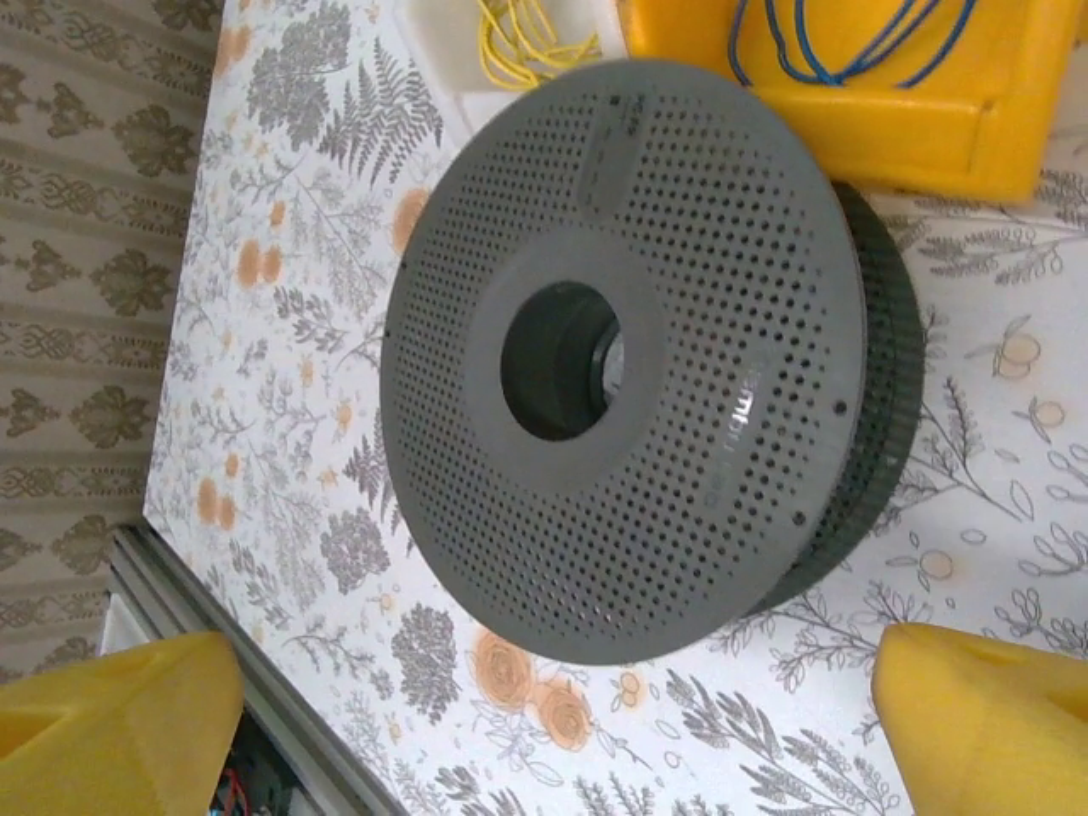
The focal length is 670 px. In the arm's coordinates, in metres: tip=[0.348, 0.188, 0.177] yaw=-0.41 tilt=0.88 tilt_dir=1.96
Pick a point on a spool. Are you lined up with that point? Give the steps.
Spool: at (638, 340)
Where the gripper would land if lowered straight down: (880, 560)
Error right in the picture: about -0.047 m
Error up in the picture: about 0.070 m
Picture right, in the arm's axes = (cos(yaw), sin(yaw)) = (cos(-0.41), sin(-0.41)) = (0.917, -0.399)
Picture up, in the arm's axes = (-sin(yaw), cos(yaw)) = (0.399, 0.917)
Move = error right * picture right + error up * picture up = -0.047 * (0.917, -0.399) + 0.070 * (0.399, 0.917) = (-0.015, 0.083) m
New position = tip + move = (0.348, 0.188) + (-0.015, 0.083) = (0.333, 0.271) m
Length of the move = sqrt((-0.015)^2 + 0.083^2) = 0.084 m
Lined up (within 0.02 m)? 0.084 >= 0.02, so no
